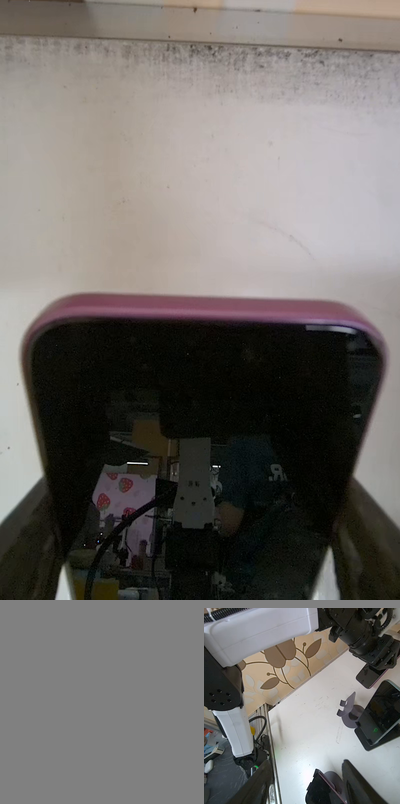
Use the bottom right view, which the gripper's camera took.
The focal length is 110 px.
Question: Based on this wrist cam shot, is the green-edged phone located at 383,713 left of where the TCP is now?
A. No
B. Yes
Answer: A

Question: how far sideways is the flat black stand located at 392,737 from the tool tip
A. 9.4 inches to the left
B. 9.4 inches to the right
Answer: B

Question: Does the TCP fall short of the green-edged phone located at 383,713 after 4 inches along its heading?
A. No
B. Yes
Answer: B

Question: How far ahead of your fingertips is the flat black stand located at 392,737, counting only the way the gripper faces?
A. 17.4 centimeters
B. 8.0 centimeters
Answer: A

